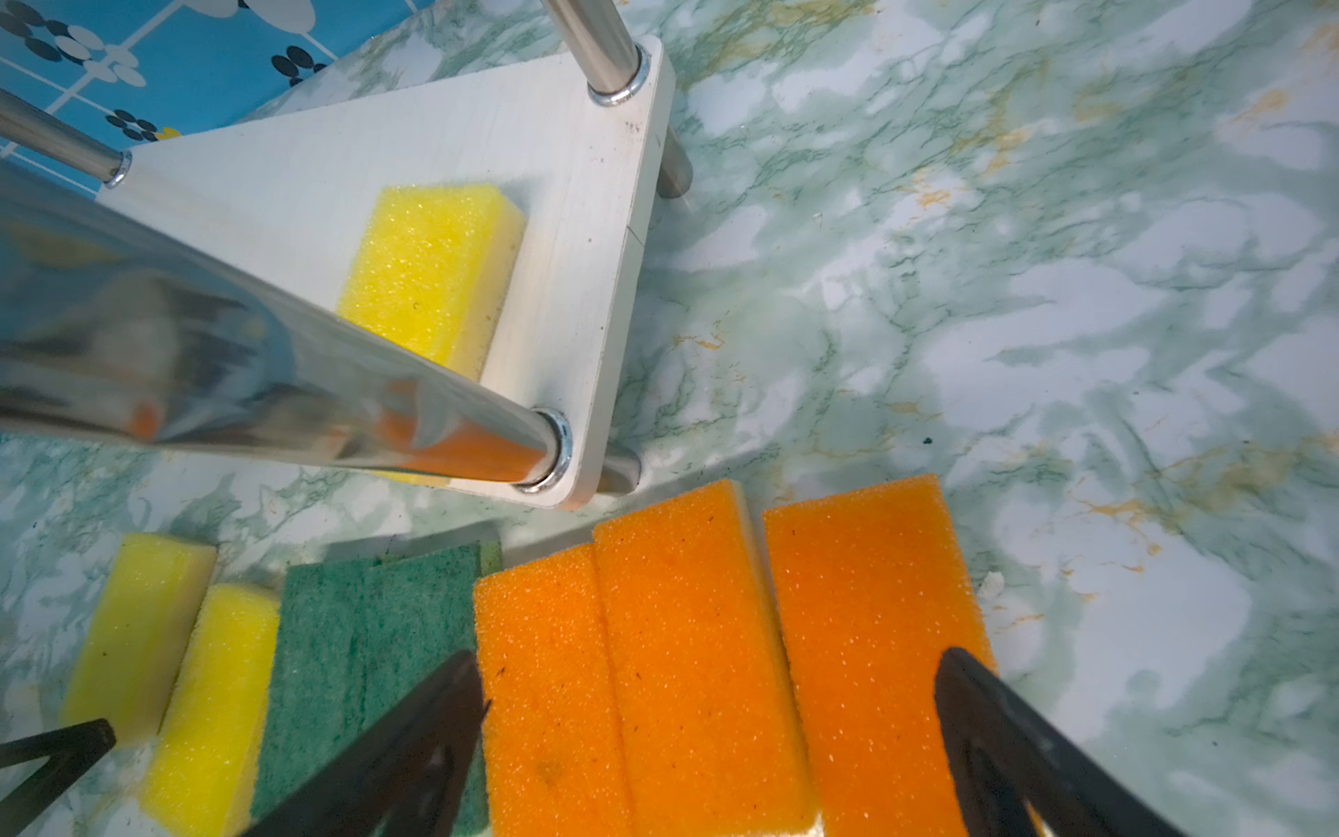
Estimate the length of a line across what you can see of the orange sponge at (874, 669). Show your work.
Real size: about 6.6 cm
Opposite edges: (795, 686), (988, 645)
Size in the image = sqrt((988 - 795)^2 + (686 - 645)^2) = 197 px
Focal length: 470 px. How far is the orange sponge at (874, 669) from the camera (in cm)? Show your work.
Distance from the camera = focal length * real size / size in the image = 470 * 6.6 / 197 = 15.7 cm
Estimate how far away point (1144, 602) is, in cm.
16.0
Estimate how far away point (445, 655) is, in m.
0.222
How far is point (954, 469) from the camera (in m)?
0.189
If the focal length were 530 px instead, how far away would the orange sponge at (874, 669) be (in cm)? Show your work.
Distance from the camera = focal length * real size / size in the image = 530 * 6.6 / 197 = 17.8 cm
